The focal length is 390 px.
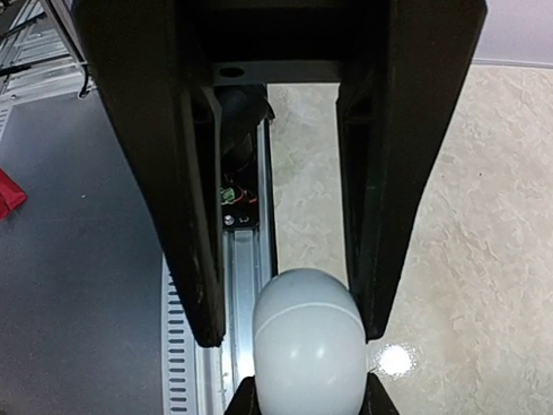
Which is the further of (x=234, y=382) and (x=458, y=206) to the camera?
(x=458, y=206)

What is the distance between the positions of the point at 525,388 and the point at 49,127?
766 millimetres

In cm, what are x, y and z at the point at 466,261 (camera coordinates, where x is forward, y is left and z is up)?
(42.1, -22.7, -6.7)

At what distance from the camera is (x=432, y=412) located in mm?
356

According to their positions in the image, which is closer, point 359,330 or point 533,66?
point 359,330

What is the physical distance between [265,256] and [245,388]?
1.172 feet

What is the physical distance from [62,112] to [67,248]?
239mm

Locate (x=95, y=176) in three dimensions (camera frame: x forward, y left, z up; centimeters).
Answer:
(49.8, 25.4, 4.1)

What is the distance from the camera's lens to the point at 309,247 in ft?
1.45

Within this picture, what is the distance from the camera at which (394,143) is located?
0.07 meters

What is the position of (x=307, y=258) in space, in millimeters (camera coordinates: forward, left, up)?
(437, -35, -58)

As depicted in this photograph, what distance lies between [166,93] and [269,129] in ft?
1.49

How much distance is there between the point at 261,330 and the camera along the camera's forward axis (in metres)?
0.07

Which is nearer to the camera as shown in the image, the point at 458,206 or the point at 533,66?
the point at 458,206

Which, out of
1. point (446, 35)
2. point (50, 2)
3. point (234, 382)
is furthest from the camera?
point (50, 2)

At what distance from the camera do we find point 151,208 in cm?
7.3

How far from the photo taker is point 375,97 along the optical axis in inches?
2.76

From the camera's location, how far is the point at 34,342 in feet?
1.34

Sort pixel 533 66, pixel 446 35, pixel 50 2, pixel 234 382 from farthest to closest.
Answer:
pixel 533 66 → pixel 50 2 → pixel 234 382 → pixel 446 35

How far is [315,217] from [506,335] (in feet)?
0.90

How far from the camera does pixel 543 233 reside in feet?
1.40

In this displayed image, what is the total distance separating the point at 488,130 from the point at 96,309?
58.0cm

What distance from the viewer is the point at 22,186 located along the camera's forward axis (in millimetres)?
501
